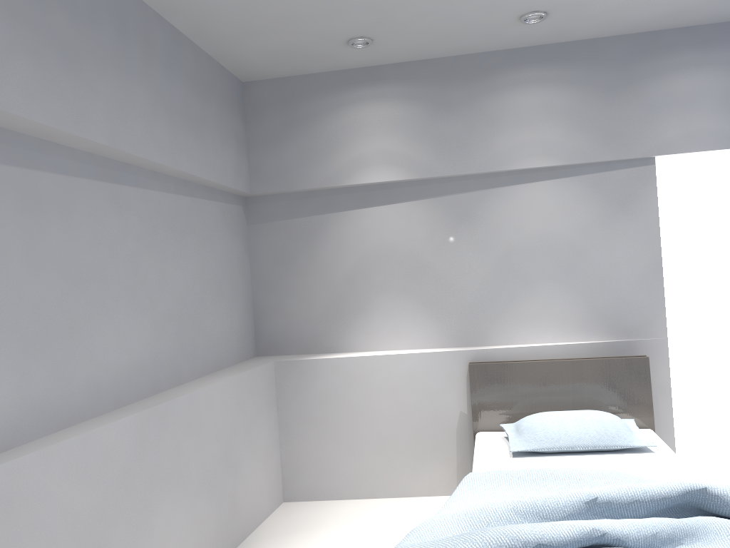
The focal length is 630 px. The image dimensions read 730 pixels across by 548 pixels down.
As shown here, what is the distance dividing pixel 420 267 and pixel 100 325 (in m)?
2.09

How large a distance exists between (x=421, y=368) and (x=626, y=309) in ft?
4.29

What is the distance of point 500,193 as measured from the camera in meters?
4.01

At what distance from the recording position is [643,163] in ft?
12.6

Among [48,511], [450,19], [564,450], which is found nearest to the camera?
[48,511]

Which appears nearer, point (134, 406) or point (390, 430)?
point (134, 406)

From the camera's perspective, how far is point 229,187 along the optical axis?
12.7ft

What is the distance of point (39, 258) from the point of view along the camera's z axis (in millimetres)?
2328

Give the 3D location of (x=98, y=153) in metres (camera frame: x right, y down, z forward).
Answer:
(-1.14, -0.51, 2.70)

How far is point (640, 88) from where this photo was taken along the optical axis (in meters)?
3.81

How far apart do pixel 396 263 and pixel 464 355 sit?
74 centimetres

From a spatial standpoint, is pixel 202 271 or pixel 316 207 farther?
pixel 316 207

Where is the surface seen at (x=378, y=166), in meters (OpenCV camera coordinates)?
(0.09, -0.69, 4.08)

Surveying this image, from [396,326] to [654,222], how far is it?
1.71 m

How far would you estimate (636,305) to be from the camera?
3.86m

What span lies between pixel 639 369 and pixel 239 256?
2.56 metres

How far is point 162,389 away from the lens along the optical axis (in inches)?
122

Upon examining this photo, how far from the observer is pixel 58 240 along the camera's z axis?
96.0 inches

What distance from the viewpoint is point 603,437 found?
126 inches

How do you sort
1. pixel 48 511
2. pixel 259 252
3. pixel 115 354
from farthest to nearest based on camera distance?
pixel 259 252 > pixel 115 354 > pixel 48 511

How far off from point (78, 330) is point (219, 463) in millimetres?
1127

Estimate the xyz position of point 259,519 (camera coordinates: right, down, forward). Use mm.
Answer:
(-614, 1420, 3667)

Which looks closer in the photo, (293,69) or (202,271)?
(202,271)
